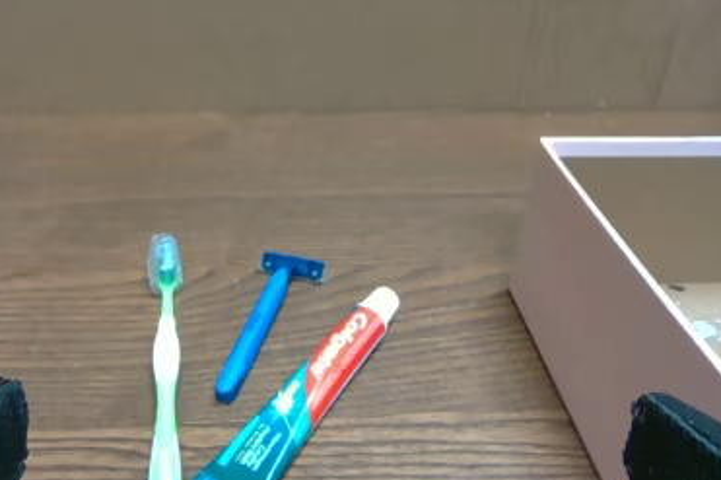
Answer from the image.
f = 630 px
Query: how far do I still have to push forward to be even with the toothbrush
Give it in m.
Result: approx. 0.242 meters
Query: In image terms, is the toothbrush left of the end effector?
Result: yes
